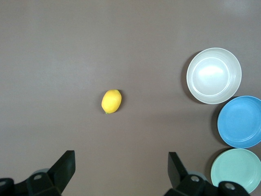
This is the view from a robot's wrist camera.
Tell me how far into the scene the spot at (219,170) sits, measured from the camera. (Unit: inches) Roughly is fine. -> The spot at (219,170) sits about 24 inches away.
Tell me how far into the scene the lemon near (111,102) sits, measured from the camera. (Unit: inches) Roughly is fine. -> The lemon near (111,102) sits about 21 inches away.
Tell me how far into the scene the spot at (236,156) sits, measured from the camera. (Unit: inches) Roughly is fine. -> The spot at (236,156) sits about 24 inches away.
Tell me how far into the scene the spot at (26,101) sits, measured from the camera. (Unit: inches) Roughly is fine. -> The spot at (26,101) sits about 23 inches away.
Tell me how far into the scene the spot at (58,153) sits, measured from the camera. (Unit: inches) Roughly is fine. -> The spot at (58,153) sits about 24 inches away.
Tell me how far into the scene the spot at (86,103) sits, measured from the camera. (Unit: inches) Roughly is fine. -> The spot at (86,103) sits about 23 inches away.
